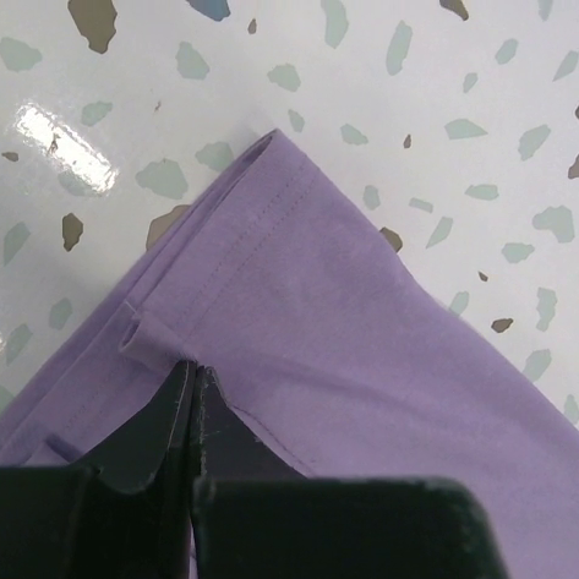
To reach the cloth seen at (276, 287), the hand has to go right.
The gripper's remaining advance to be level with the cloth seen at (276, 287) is 4.0 centimeters.
